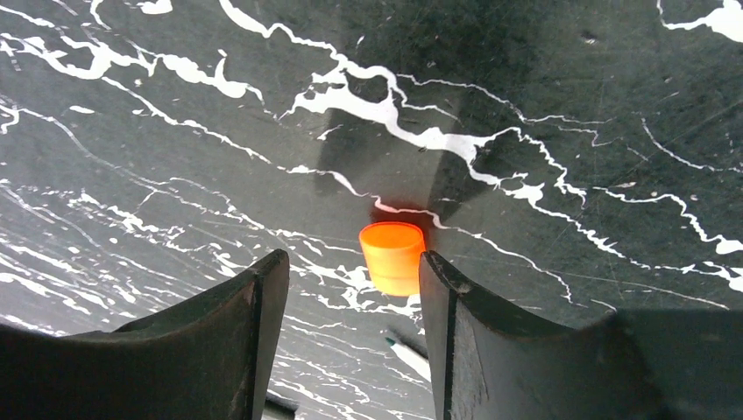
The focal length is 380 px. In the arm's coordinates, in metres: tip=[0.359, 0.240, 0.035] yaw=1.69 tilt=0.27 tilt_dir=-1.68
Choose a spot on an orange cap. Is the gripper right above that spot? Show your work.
Orange cap: pixel (391, 240)
Going straight down, the gripper lands at: (361, 233)
Offset right in the image ≈ 0.013 m
Offset up in the image ≈ 0.002 m
Image right, in the arm's axes = (cos(yaw), sin(yaw)) = (cos(1.69), sin(1.69)) = (-0.119, 0.993)
Image up, in the arm's axes = (-sin(yaw), cos(yaw)) = (-0.993, -0.119)
Move = offset right * image right + offset up * image up = 0.013 * (-0.119, 0.993) + 0.002 * (-0.993, -0.119) = (-0.004, 0.013) m
Target = tip + move = (0.359, 0.240) + (-0.004, 0.013) = (0.355, 0.253) m
Length of the move = sqrt((-0.004)^2 + 0.013^2) = 0.014 m
Lined up (within 0.02 m)? 0.014 < 0.02, so yes
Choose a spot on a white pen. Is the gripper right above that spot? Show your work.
White pen: pixel (406, 353)
Going straight down, the gripper lands at: (361, 233)
Offset right in the image ≈ 0.026 m
Offset up in the image ≈ -0.109 m
Image right, in the arm's axes = (cos(yaw), sin(yaw)) = (cos(1.69), sin(1.69)) = (-0.119, 0.993)
Image up, in the arm's axes = (-sin(yaw), cos(yaw)) = (-0.993, -0.119)
Move = offset right * image right + offset up * image up = 0.026 * (-0.119, 0.993) + (-0.109) * (-0.993, -0.119) = (0.105, 0.039) m
Target = tip + move = (0.359, 0.240) + (0.105, 0.039) = (0.464, 0.279) m
Length of the move = sqrt(0.105^2 + 0.039^2) = 0.112 m
Lined up (within 0.02 m)? 0.112 >= 0.02, so no
